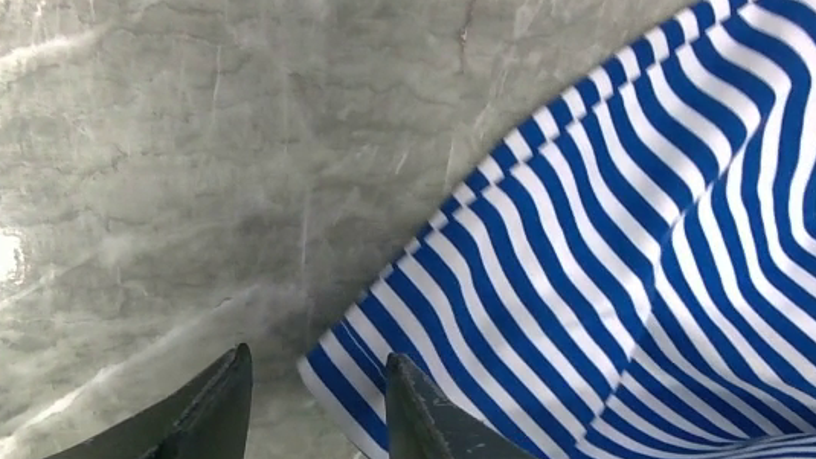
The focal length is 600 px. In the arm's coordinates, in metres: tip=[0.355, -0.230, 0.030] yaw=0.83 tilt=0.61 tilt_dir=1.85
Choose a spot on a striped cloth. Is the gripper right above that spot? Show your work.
Striped cloth: pixel (612, 296)
Going straight down, the gripper lands at: (298, 336)
Error right in the picture ≈ 0.081 m
Error up in the picture ≈ 0.011 m
Picture right, in the arm's axes = (cos(yaw), sin(yaw)) = (cos(0.83), sin(0.83)) = (0.675, 0.738)
Picture up, in the arm's axes = (-sin(yaw), cos(yaw)) = (-0.738, 0.675)
Move = error right × picture right + error up × picture up = 0.081 × (0.675, 0.738) + 0.011 × (-0.738, 0.675) = (0.047, 0.067) m
New position = tip + move = (0.355, -0.230) + (0.047, 0.067) = (0.402, -0.163) m
Distance to move = √(0.047² + 0.067²) = 0.082 m
Lined up (within 0.02 m)? 0.082 ≥ 0.02, so no
